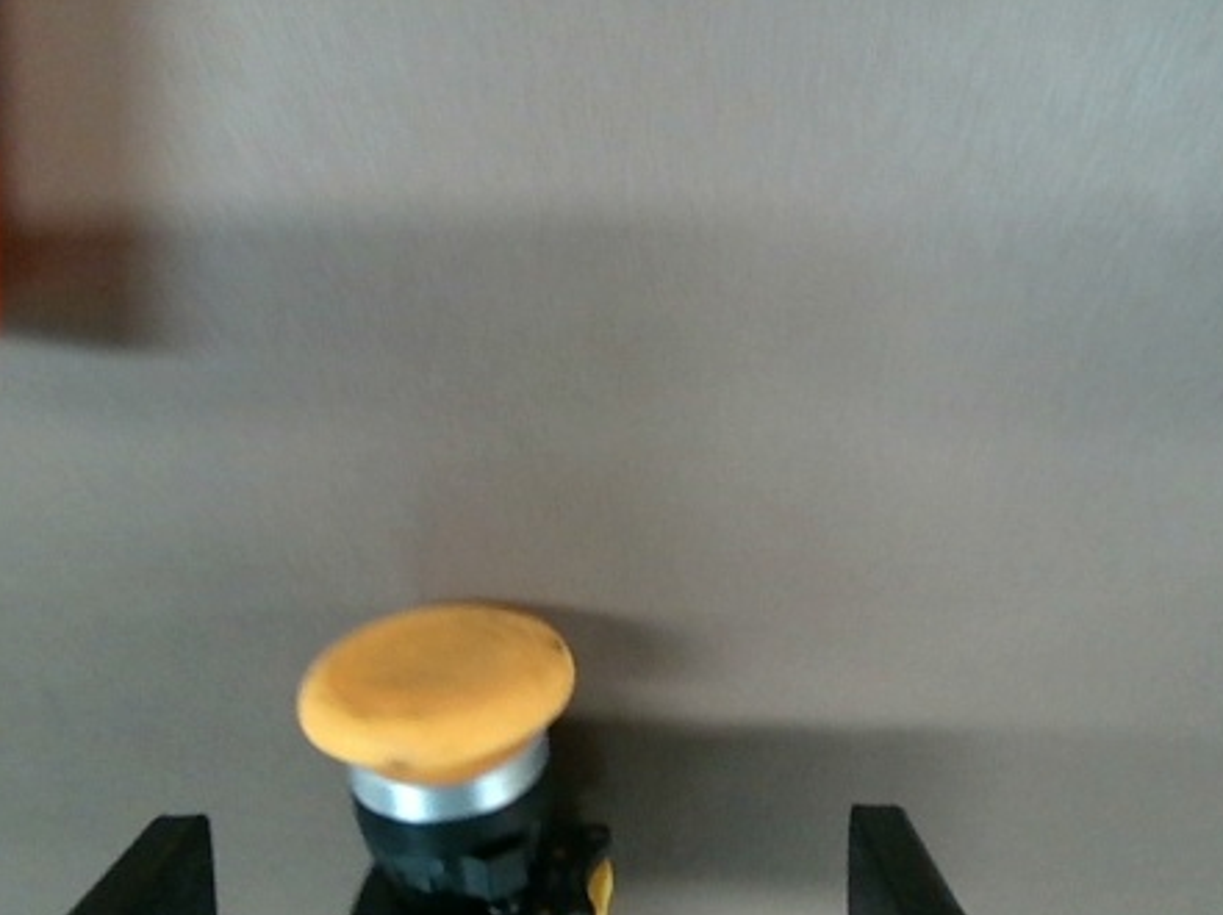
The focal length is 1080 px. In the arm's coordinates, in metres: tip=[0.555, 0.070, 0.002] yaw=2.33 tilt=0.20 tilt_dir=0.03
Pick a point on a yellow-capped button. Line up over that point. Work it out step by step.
Yellow-capped button: pixel (434, 694)
Spot straight below the gripper: (537, 834)
Error right in the image ~ -0.012 m
Error up in the image ~ 0.028 m
Image right, in the arm's axes = (cos(yaw), sin(yaw)) = (cos(2.33), sin(2.33)) = (-0.688, 0.725)
Image up, in the arm's axes = (-sin(yaw), cos(yaw)) = (-0.725, -0.688)
Move = error right * image right + error up * image up = -0.012 * (-0.688, 0.725) + 0.028 * (-0.725, -0.688) = (-0.012, -0.028) m
New position = tip + move = (0.555, 0.070) + (-0.012, -0.028) = (0.543, 0.042) m
Length of the move = sqrt((-0.012)**2 + (-0.028)**2) = 0.030 m
Lined up before the move (within 0.02 m)? 0.030 >= 0.02, so no
